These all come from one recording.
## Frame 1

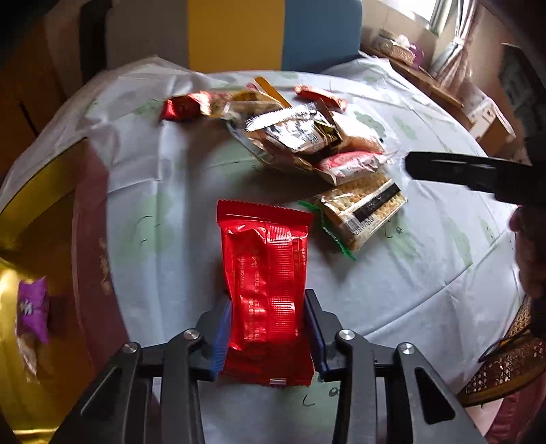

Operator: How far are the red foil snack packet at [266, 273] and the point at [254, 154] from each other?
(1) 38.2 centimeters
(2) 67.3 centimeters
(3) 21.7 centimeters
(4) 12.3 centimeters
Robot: 4
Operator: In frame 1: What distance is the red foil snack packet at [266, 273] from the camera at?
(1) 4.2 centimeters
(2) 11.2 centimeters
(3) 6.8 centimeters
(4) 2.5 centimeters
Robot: 2
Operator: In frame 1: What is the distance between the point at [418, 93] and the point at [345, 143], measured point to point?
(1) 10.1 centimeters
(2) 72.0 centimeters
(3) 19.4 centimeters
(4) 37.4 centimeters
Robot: 2
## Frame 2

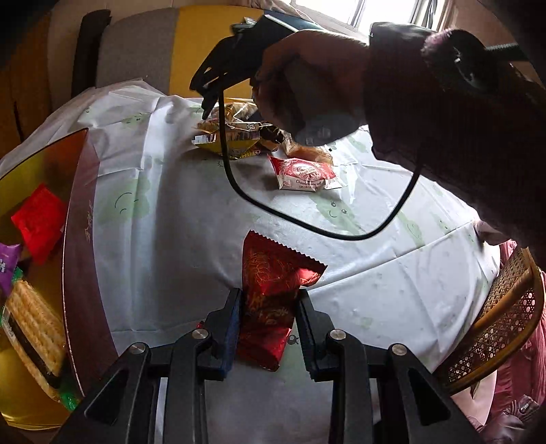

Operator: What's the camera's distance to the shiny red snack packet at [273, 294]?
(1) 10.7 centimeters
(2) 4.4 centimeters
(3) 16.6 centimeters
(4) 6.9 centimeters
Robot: 1
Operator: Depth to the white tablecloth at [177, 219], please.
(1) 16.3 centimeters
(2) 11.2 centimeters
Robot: 1
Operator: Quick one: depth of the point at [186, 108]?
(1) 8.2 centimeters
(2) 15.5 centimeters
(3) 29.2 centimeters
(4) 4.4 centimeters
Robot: 3
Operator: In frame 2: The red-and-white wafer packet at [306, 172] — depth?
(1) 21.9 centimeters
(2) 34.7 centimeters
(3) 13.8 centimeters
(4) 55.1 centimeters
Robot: 1
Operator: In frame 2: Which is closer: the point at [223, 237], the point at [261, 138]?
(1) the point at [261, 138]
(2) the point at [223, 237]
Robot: 2
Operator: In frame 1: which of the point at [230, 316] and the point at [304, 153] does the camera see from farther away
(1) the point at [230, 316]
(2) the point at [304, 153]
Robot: 2
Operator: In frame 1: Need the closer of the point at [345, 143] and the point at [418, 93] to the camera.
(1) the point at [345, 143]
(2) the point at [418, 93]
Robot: 1
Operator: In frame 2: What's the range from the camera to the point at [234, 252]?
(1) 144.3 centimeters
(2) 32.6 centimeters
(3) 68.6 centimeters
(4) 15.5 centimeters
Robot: 4
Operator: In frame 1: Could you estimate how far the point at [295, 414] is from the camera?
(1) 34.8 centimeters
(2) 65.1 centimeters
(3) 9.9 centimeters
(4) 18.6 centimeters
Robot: 3
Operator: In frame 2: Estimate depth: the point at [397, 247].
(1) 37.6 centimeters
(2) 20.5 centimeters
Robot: 2
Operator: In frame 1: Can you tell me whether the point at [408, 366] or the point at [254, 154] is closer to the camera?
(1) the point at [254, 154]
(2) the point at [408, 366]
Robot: 2
